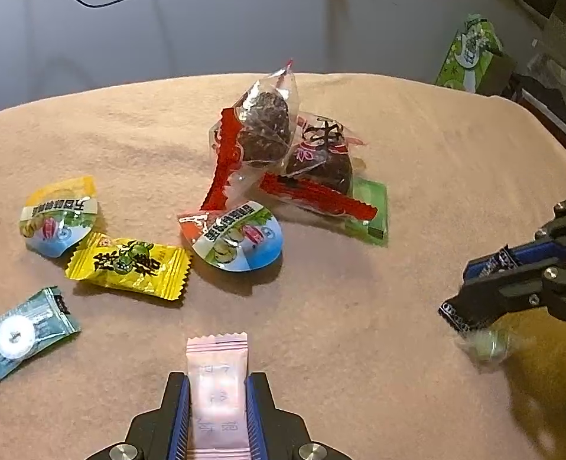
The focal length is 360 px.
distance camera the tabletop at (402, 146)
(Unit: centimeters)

24.5 centimeters from the camera.

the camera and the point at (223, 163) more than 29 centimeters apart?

nope

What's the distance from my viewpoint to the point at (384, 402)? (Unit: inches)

Somewhere near 5.0 inches.

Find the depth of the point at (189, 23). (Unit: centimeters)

Close to 56.6 centimeters.

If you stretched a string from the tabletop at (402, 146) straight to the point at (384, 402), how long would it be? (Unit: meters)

It's about 0.178 meters.

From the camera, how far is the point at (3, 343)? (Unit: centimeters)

The depth is 10.1 centimeters.

